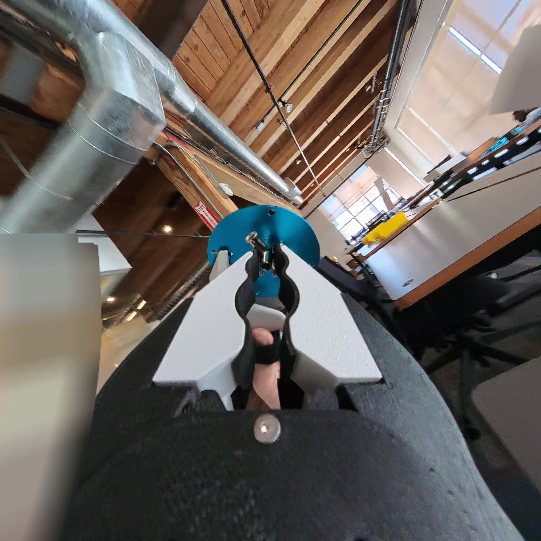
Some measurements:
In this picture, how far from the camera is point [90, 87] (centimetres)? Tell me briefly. Point [90, 87] appears at a camera distance of 130.5 cm.
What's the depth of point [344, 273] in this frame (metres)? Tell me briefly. In this image, the depth of point [344, 273] is roughly 1.374 m.
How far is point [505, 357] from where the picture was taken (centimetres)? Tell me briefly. The camera sees point [505, 357] at a depth of 97.9 cm.
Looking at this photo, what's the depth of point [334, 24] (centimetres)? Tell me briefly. Seen from the camera, point [334, 24] lies at a depth of 292.8 cm.
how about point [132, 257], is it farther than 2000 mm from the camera Yes
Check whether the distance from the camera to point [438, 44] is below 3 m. No
